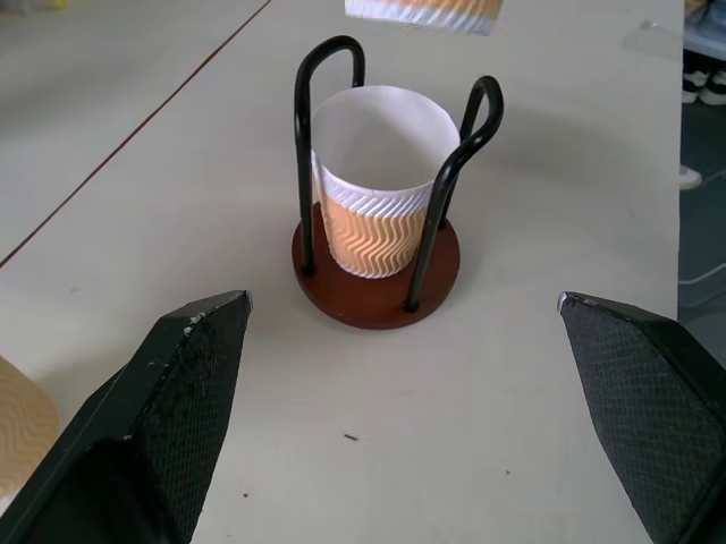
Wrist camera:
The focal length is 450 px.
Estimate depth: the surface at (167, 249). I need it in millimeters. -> The image puts the surface at (167, 249) at a depth of 264 millimetres.
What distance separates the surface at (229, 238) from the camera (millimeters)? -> The surface at (229, 238) is at a depth of 271 millimetres.
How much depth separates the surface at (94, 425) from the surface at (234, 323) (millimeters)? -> The offset in depth of the surface at (234, 323) relative to the surface at (94, 425) is 32 millimetres.
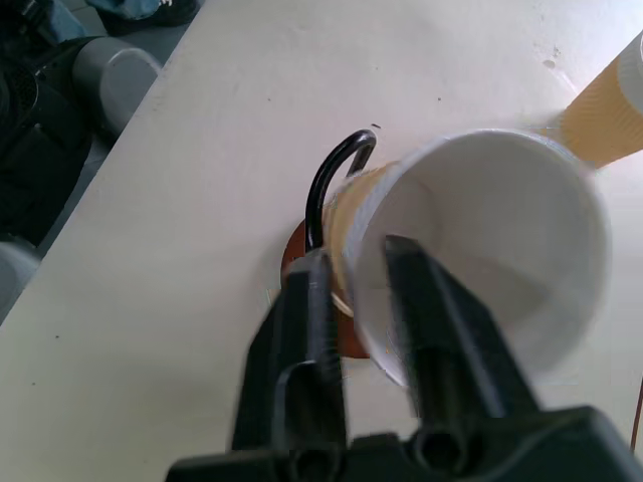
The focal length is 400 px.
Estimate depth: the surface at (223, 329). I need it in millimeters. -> The image puts the surface at (223, 329) at a depth of 242 millimetres.
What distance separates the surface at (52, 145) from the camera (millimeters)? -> The surface at (52, 145) is at a depth of 387 millimetres.
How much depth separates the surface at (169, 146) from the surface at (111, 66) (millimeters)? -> The offset in depth of the surface at (111, 66) relative to the surface at (169, 146) is 141 millimetres.
